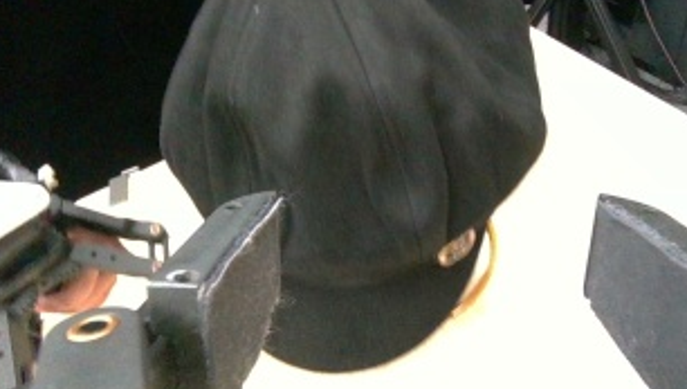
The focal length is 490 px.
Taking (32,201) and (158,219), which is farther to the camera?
(158,219)

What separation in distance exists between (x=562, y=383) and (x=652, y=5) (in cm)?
129.6

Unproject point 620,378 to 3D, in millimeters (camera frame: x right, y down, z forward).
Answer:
(182, 121, 307)

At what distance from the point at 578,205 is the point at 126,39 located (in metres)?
0.983

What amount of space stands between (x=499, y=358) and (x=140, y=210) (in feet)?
1.257

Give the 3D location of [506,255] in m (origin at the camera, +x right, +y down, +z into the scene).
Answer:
(0.133, 0.049, 0.388)

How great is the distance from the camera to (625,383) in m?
0.304

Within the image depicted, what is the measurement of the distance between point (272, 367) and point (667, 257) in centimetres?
34.0

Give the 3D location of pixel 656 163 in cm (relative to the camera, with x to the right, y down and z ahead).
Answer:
(27.9, -2.8, 41.0)

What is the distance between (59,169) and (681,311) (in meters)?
1.308

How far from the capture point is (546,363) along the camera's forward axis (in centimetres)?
32.6

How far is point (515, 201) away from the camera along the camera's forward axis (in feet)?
1.382

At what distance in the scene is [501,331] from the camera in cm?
34.7

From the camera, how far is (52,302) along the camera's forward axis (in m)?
0.281

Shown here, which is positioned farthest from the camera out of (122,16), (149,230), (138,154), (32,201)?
(138,154)

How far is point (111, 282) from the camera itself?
288 millimetres

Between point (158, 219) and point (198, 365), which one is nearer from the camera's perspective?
point (198, 365)

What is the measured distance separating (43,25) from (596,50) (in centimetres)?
144.0

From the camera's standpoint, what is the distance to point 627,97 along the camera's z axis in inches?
18.47

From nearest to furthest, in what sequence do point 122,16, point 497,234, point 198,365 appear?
point 198,365 < point 497,234 < point 122,16

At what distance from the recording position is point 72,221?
27.6 cm

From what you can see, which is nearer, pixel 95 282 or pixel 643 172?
pixel 95 282

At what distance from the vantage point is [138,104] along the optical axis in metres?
1.156
